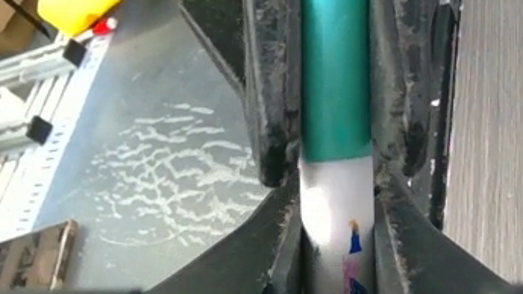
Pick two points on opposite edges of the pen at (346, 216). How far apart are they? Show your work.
Actual size ≈ 1.1 cm
Edge pixels: (302, 217), (373, 216)
Apparent size = √((373 − 302)² + (217 − 216)²) = 71 px
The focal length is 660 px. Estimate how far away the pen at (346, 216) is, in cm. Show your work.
Depth = focal length × actual size ÷ apparent size = 660 × 1.1 ÷ 71 = 10.2 cm
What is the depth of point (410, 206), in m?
0.115
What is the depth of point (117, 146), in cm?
70.0
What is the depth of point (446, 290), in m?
0.079
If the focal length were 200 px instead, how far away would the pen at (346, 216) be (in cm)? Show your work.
Depth = focal length × actual size ÷ apparent size = 200 × 1.1 ÷ 71 = 3.1 cm
